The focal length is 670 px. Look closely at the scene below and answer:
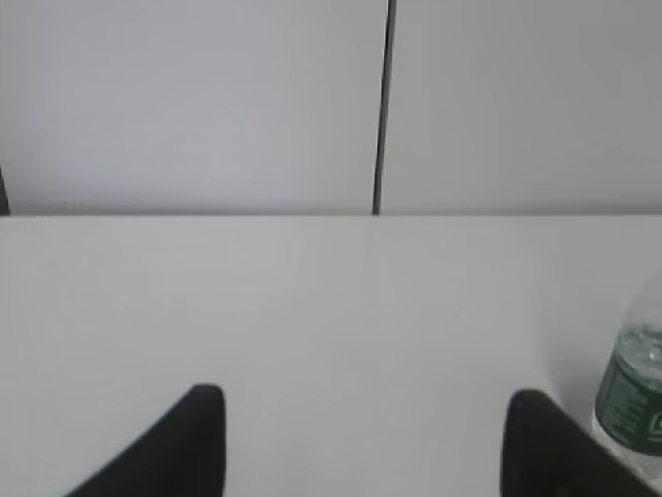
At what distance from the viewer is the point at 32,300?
58.1 centimetres

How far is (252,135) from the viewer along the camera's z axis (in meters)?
0.692

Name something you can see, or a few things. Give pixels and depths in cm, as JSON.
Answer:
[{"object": "bottle", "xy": [661, 360], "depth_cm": 40.7}]

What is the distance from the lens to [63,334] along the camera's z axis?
54.5cm

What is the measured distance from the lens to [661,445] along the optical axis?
421mm

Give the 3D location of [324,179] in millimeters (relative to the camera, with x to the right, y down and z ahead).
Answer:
(-7, -75, 722)

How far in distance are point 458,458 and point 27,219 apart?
490 millimetres

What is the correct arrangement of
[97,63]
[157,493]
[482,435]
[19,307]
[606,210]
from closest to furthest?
[157,493], [482,435], [19,307], [97,63], [606,210]

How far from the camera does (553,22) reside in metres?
0.646

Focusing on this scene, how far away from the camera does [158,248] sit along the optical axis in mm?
656

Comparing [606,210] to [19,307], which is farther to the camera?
[606,210]

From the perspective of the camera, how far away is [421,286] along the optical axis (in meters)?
0.617

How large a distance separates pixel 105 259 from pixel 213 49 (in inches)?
8.76

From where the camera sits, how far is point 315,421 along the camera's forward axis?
47.4 centimetres

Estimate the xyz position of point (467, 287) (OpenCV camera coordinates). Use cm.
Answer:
(12.7, 3.7, 61.7)

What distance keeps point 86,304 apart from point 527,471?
1.738 feet

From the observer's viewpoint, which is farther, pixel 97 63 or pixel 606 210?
pixel 606 210

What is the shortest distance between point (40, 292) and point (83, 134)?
0.588 ft
